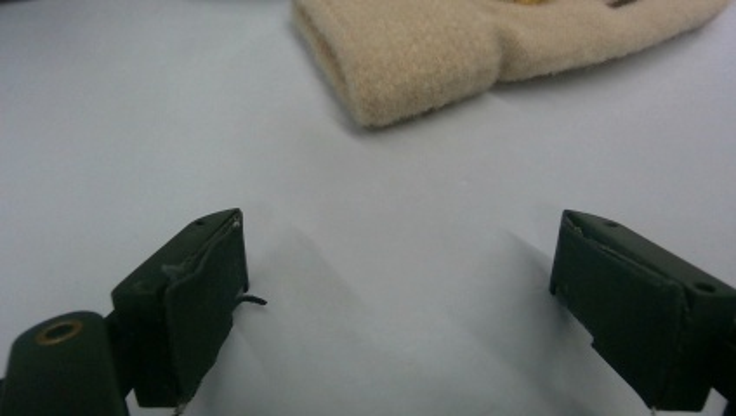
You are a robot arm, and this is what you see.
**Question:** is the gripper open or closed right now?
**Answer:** it's open, with a wide gap between the fingers.

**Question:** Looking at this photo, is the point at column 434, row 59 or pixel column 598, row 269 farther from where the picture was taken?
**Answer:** point at column 434, row 59

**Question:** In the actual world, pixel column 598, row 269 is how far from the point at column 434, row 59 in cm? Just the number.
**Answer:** 7.7

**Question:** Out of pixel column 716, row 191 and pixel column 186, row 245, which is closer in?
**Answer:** pixel column 186, row 245

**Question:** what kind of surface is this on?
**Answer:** it's a plain, smooth, whitish surface.

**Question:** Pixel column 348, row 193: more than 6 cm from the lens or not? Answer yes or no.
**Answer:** yes

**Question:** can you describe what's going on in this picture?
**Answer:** two dark gripper fingers reach in from the lower left and right, with nothing between them. past them, a beige, fuzzy fabric item lies partly out of frame at the top. everything is over a plain, pale surface.

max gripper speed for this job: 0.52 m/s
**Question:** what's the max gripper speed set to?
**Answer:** it's set to 0.52 m/s.

